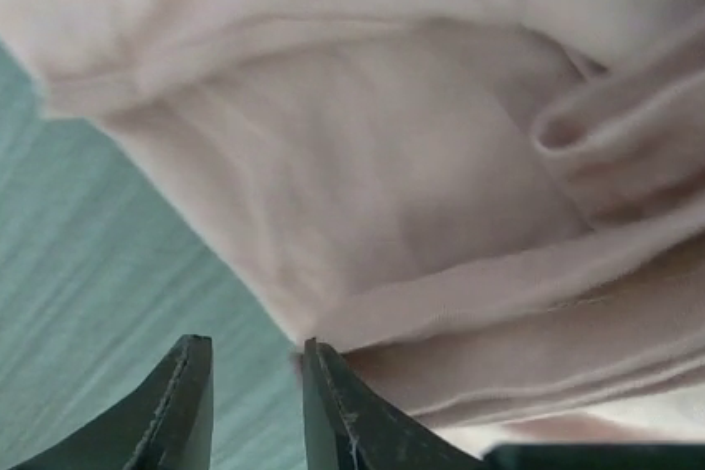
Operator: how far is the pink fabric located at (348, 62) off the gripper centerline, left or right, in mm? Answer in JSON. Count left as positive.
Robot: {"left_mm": -22}
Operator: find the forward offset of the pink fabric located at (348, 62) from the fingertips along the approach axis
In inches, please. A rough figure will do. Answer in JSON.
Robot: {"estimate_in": 2}
